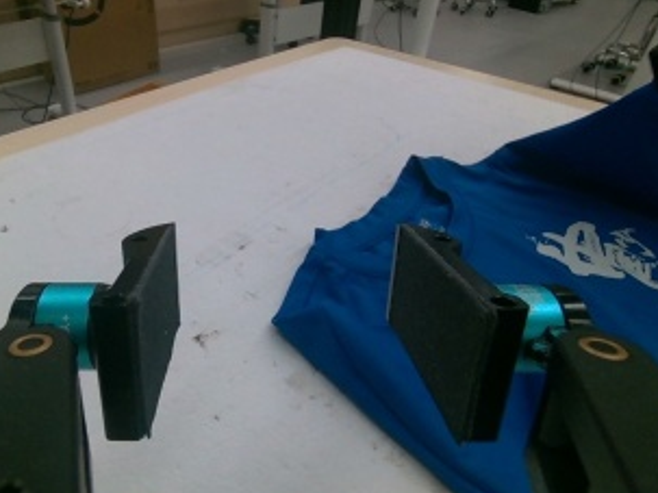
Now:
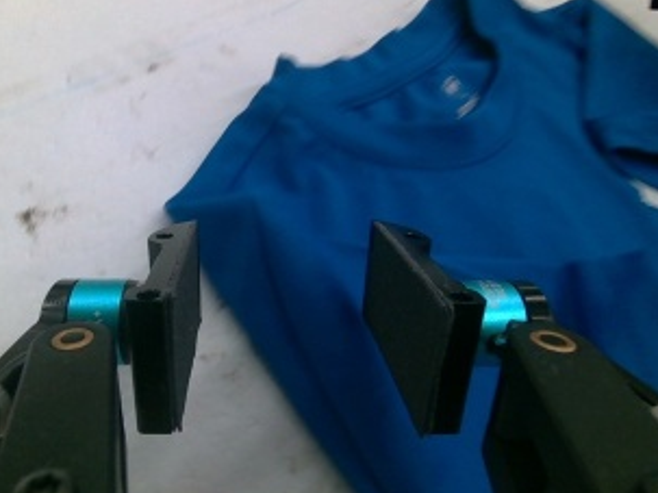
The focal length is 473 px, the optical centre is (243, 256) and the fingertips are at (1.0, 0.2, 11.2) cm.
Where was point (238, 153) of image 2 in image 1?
[305, 286]
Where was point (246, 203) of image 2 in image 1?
[318, 308]
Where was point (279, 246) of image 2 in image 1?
[341, 332]
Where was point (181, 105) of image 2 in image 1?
[264, 265]
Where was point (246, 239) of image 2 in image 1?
[322, 332]
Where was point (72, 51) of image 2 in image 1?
[195, 246]
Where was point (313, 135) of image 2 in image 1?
[345, 270]
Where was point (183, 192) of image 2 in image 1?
[279, 312]
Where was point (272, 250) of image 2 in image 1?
[338, 335]
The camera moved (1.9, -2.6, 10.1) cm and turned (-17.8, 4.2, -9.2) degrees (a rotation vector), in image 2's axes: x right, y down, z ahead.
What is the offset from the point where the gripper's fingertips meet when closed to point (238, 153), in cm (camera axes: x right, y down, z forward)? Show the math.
Match in image 1: (305, 286)
Lens distortion: small
Without the rotation = (305, 286) rotated by (17.8, -4.2, 9.2) degrees = (277, 145)
Parallax in x = 277 - 238 = 39 px
Pixels from centre = 277 - 243 = 34 px
Depth = (focal length * move right - pixels from centre * move ahead) / parallax = (473 * 1.9 - 34 * 10.1) / 39 = (898.7 - 343.4) / 39 = 555.3 / 39 = 14.2 cm
Right of the camera = (x - centre x) * depth / focal length = (238 - 243) * 14.2 / 473 = -0.2 cm
Down from the camera = (y - centre y) * depth / focal length = (153 - 256) * 14.2 / 473 = -3.1 cm
Offset = (right, down, depth) - fingertips = (-0.2, -3.1, 14.2) - (1.0, 0.2, 11.2) = (-1.2, -3.3, 3.0) cm
Between the fingers? no
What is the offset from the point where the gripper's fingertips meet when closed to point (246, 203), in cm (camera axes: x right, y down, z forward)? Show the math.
Match in image 1: (318, 308)
Lens distortion: small
Without the rotation = (318, 308) rotated by (17.8, -4.2, 9.2) degrees = (286, 169)
Parallax in x = 286 - 246 = 40 px
Pixels from centre = 286 - 243 = 43 px
Depth = (focal length * move right - pixels from centre * move ahead) / parallax = (473 * 1.9 - 43 * 10.1) / 40 = (898.7 - 434.3) / 40 = 464.4 / 40 = 11.6 cm
Right of the camera = (x - centre x) * depth / focal length = (246 - 243) * 11.6 / 473 = 0.1 cm
Down from the camera = (y - centre y) * depth / focal length = (203 - 256) * 11.6 / 473 = -1.3 cm
Offset = (right, down, depth) - fingertips = (0.1, -1.3, 11.6) - (1.0, 0.2, 11.2) = (-0.9, -1.5, 0.4) cm
Between the fingers? maybe
